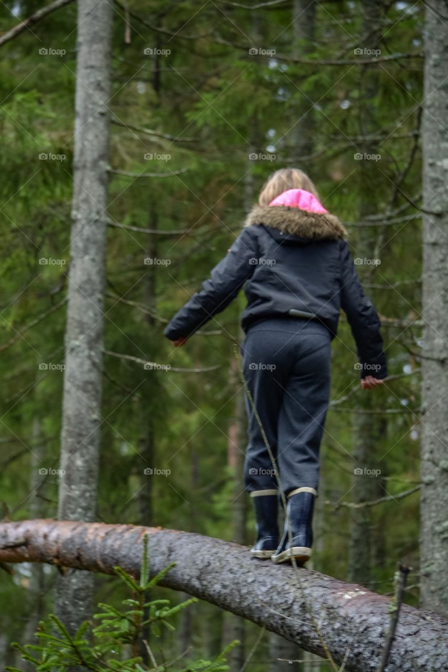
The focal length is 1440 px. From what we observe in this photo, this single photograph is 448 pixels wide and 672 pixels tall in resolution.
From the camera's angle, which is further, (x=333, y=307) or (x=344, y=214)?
(x=344, y=214)

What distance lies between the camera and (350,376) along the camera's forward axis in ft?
51.3

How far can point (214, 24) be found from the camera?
1931cm

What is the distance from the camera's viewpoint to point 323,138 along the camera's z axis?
2055 centimetres

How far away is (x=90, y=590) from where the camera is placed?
39.0ft

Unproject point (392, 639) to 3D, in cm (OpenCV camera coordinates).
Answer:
(46, 83, 394)

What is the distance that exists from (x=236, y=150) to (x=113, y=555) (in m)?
10.8

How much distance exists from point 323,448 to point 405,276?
662cm

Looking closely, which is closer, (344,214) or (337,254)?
(337,254)

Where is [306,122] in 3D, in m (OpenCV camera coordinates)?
(1.05, -2.72, 18.28)

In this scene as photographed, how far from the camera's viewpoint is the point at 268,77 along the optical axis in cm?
1787

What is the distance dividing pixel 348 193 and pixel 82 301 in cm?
512

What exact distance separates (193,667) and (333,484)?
3360 cm

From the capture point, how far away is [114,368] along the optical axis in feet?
58.1

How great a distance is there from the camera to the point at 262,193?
30.5ft

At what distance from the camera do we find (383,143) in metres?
15.6

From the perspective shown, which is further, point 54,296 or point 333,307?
point 54,296

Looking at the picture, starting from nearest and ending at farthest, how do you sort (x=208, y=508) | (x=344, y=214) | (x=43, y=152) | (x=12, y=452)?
(x=43, y=152) → (x=344, y=214) → (x=12, y=452) → (x=208, y=508)

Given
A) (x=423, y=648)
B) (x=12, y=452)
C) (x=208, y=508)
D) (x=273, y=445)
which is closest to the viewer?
(x=423, y=648)

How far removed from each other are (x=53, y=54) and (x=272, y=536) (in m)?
10.7

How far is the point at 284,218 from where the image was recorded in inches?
337

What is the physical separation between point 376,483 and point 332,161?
4.94 m

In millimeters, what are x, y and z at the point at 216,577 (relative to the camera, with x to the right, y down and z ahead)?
(-43, 1314, 7809)
